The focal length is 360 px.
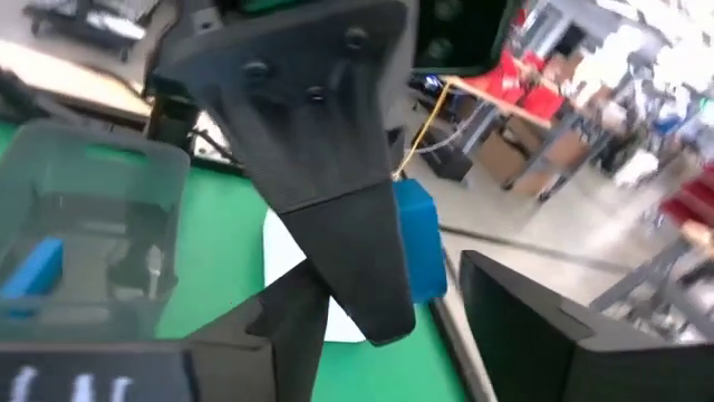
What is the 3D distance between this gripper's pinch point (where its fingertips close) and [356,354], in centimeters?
30.9

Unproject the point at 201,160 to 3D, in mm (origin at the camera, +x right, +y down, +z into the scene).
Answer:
(-209, -58, 482)

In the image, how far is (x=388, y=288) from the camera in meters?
0.09

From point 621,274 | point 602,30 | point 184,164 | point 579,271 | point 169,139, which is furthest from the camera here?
point 602,30

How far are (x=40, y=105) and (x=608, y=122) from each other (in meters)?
3.62

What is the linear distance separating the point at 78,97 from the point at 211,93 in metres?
0.51

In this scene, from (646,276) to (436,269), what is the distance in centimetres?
260.1

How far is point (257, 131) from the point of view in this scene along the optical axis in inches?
2.92

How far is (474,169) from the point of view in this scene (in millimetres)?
3341

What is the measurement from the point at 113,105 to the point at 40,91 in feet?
0.24

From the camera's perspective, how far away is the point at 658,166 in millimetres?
4371

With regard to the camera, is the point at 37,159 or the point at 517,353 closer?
the point at 517,353

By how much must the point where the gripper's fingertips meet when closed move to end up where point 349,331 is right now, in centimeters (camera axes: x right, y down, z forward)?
(-1.9, 11.4, 26.7)

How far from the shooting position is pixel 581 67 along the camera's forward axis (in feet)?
8.90

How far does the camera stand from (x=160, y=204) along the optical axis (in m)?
0.41

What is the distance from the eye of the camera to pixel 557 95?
2.54 metres

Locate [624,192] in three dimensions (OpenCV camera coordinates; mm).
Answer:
(3518, -146, 4728)

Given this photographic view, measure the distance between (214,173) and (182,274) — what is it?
0.17 metres

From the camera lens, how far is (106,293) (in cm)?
31.2

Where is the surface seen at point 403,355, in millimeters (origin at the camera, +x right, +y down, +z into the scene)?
(52, 173, 410)

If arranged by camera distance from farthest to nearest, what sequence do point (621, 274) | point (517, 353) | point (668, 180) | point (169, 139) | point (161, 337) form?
point (668, 180), point (621, 274), point (169, 139), point (161, 337), point (517, 353)

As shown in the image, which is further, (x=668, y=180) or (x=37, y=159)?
(x=668, y=180)

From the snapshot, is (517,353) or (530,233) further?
(530,233)

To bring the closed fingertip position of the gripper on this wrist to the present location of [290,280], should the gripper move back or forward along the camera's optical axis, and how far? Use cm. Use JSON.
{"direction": "back", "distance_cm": 2.7}

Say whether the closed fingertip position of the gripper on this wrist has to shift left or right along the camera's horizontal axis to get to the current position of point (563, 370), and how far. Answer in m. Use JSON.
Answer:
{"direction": "right", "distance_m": 0.024}

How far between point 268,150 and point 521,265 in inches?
103.27

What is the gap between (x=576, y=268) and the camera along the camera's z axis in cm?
277.0
